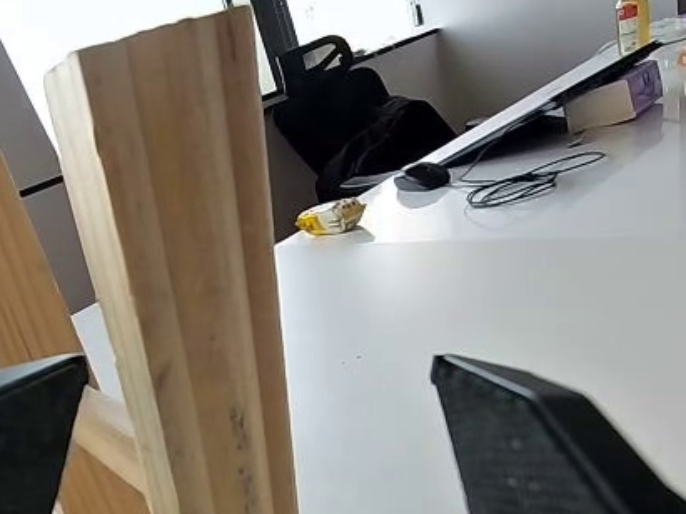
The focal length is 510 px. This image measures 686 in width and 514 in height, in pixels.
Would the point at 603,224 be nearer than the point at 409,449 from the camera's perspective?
No

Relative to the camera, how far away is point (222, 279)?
0.322ft

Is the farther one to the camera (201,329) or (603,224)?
(603,224)

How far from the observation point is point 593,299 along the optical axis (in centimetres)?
40.9

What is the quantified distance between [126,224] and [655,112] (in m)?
0.957

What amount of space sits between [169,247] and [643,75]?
3.108 feet

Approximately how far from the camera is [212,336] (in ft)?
0.324

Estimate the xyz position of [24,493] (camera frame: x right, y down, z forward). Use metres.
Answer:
(-0.049, 0.036, 0.068)

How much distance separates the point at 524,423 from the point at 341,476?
24.5 centimetres

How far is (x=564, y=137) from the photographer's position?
0.891 meters

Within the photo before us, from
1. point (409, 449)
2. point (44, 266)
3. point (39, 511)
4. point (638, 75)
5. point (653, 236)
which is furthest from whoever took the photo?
point (638, 75)

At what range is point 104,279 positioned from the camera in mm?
91

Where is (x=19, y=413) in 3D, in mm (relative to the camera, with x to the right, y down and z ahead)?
(-49, 23, 70)

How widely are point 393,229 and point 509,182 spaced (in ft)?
0.558

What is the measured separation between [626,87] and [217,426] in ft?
2.939

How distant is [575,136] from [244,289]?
88.4cm

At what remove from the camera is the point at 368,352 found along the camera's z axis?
42.2 centimetres

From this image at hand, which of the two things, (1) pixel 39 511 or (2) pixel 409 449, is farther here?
(2) pixel 409 449

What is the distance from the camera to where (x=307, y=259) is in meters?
0.708

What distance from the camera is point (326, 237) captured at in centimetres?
77.5

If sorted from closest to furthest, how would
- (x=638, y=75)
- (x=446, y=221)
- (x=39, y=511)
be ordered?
1. (x=39, y=511)
2. (x=446, y=221)
3. (x=638, y=75)

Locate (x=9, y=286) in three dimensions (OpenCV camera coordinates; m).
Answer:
(-0.137, 0.011, 0.195)

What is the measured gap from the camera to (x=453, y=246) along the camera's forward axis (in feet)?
1.964
